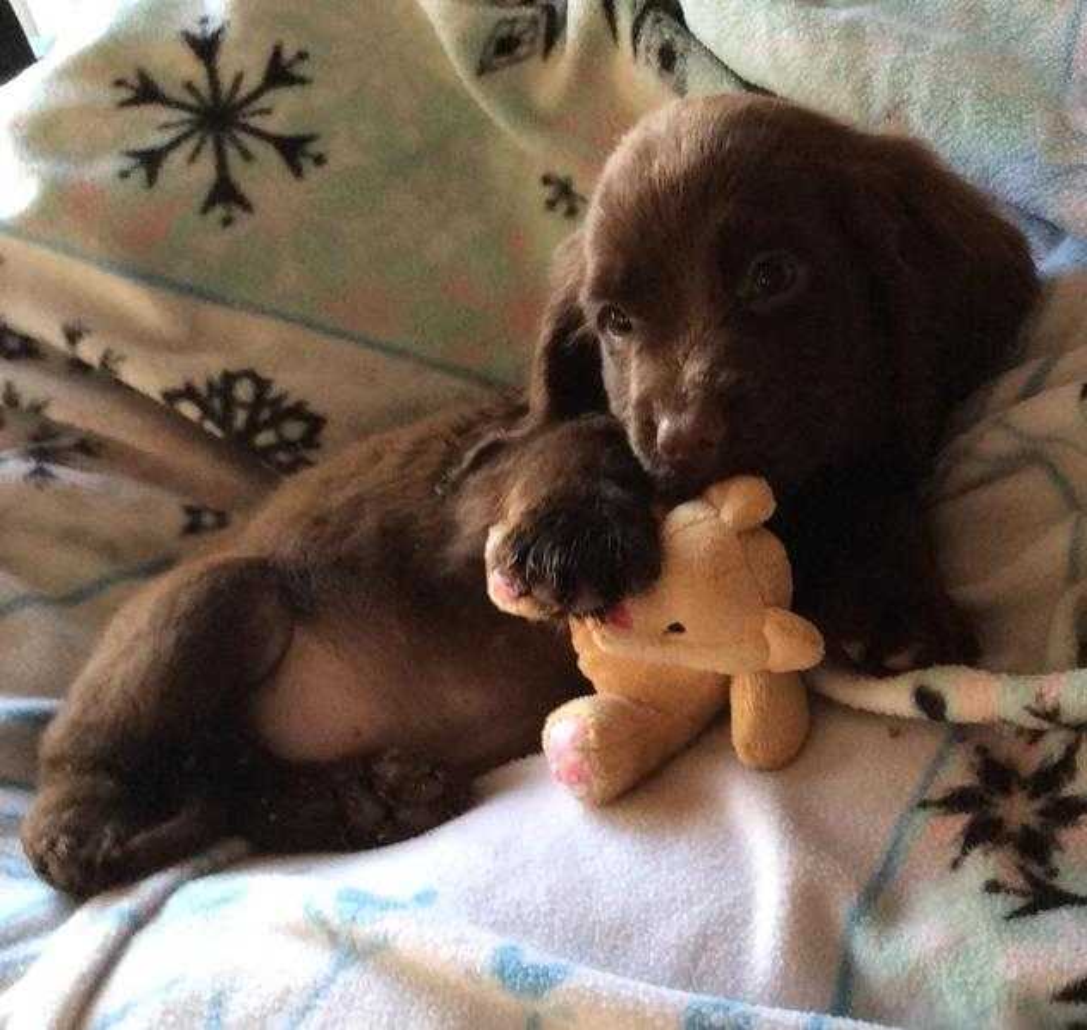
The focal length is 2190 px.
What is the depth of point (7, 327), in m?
0.85
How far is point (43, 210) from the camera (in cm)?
83.5
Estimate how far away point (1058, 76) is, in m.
0.73
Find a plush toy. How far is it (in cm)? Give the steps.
Location: (688, 652)
Edges: (571, 790), (778, 542)
Size in the image = √((778 − 571)² + (790 − 542)²) = 323 px
Actual size ≈ 9.5 cm
Distance = focal length × actual size / size in the image = 2190 × 9.5 / 323 = 64.4 cm
